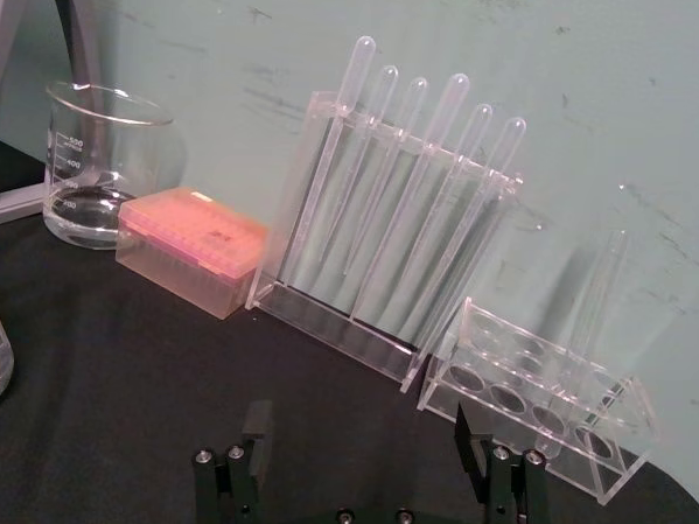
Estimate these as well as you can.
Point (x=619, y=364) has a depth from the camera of 15.3 inches.
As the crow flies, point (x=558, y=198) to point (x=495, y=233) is 2.1 inches.
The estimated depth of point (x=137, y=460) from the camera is 9.7 inches.
